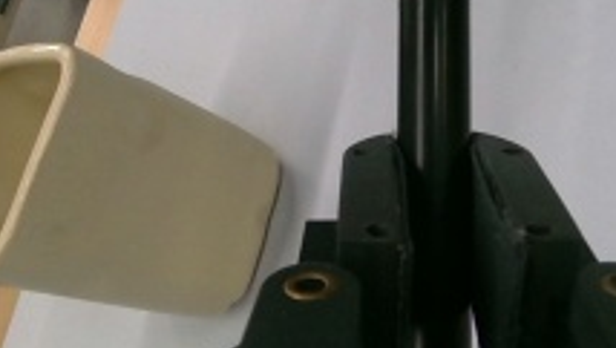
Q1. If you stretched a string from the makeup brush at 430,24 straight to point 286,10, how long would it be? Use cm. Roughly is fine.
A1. 23 cm

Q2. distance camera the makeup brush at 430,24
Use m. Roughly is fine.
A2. 0.10 m

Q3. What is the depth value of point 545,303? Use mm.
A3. 74 mm

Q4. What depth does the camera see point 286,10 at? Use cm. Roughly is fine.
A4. 32 cm

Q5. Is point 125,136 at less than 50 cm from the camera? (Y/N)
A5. Y

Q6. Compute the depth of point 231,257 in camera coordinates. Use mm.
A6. 260 mm

